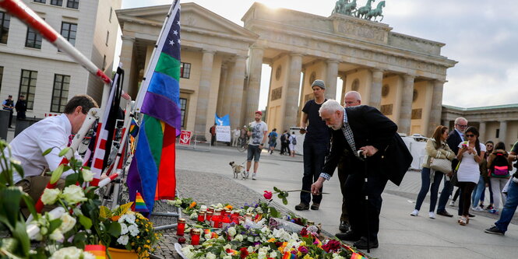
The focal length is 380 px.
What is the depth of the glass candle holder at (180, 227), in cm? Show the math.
Endpoints: (181, 218), (180, 236)
Physical size ≈ 19.6 cm
Size in the image = sqrt((181 - 180)^2 + (236 - 218)^2) = 18 px
Depth = focal length * physical size / size in the image = 380 * 19.6 / 18 = 413.8 cm
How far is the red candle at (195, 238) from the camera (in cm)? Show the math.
Endpoints: (195, 229), (195, 245)
Physical size ≈ 16.3 cm
Size in the image = 245 - 229 = 16 px
Depth = focal length * physical size / size in the image = 380 * 16.3 / 16 = 387.1 cm
